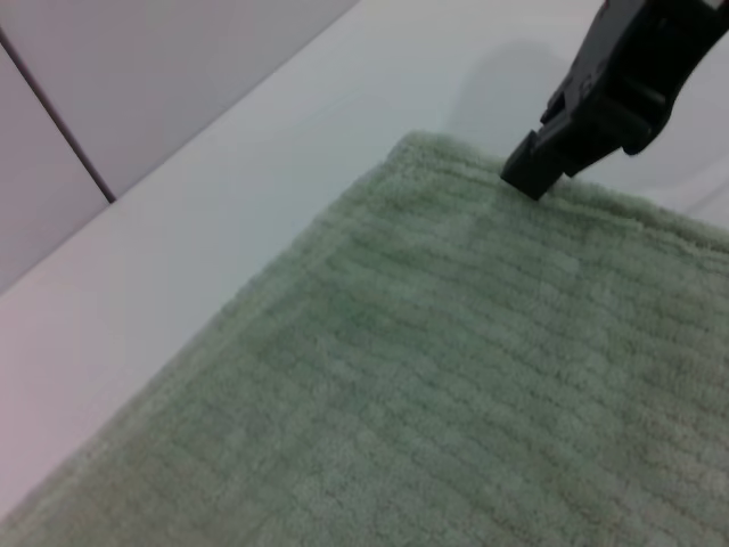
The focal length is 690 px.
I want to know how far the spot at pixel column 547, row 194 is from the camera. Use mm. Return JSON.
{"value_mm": 313}
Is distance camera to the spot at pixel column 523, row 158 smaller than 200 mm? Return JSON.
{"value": false}
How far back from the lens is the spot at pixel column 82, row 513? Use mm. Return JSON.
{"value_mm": 264}
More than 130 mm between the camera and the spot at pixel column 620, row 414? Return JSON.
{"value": true}
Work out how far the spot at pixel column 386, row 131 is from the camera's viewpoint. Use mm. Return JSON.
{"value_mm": 378}
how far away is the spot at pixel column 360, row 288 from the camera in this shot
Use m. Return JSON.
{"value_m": 0.305}
